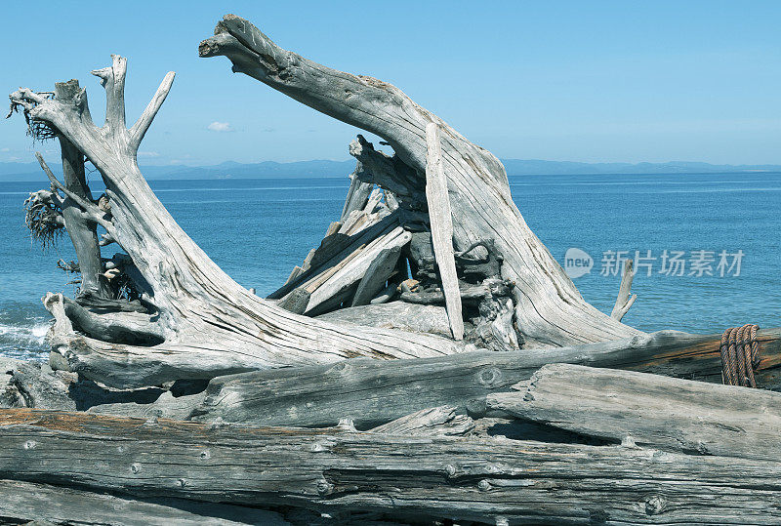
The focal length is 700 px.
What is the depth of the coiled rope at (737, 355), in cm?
410.2
